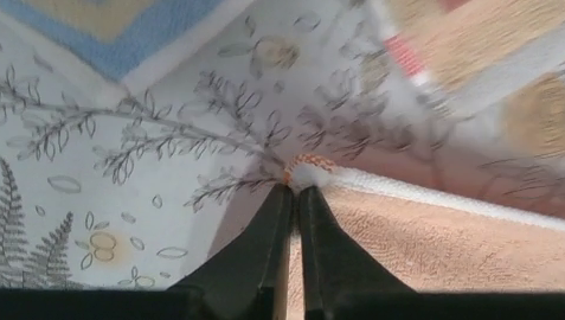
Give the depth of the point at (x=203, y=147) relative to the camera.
Approximately 166mm

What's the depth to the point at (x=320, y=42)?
Approximately 147mm

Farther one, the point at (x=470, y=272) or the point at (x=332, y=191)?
The point at (x=470, y=272)

